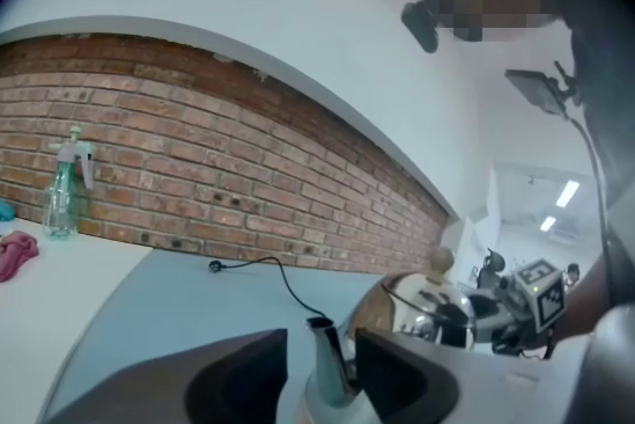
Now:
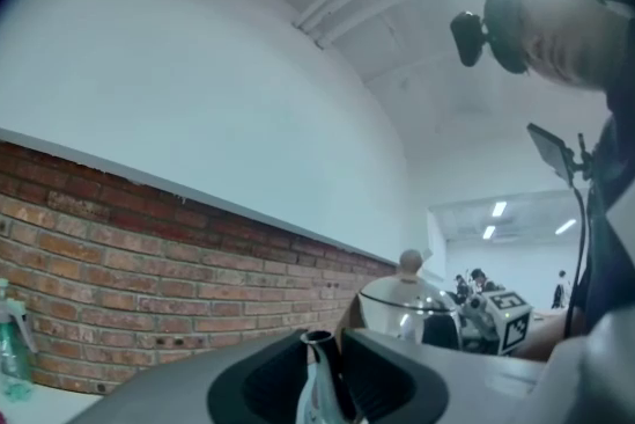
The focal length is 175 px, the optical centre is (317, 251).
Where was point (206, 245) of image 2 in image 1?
[278, 119]
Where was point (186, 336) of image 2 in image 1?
[244, 198]
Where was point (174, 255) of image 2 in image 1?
[247, 121]
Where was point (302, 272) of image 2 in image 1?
[360, 175]
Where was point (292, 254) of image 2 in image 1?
[353, 153]
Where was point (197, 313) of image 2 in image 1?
[258, 178]
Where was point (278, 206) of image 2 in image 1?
[349, 94]
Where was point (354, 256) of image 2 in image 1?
[410, 183]
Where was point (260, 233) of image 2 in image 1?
[327, 124]
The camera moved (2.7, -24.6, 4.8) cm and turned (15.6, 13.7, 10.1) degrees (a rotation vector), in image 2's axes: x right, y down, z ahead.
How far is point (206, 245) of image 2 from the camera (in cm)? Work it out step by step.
Match in image 1: (278, 119)
Lens distortion: too large to triangulate
Depth ≈ 51.1 cm
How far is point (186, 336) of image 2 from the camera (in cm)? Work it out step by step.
Match in image 1: (244, 198)
Lens distortion: too large to triangulate
Depth ≈ 44.5 cm
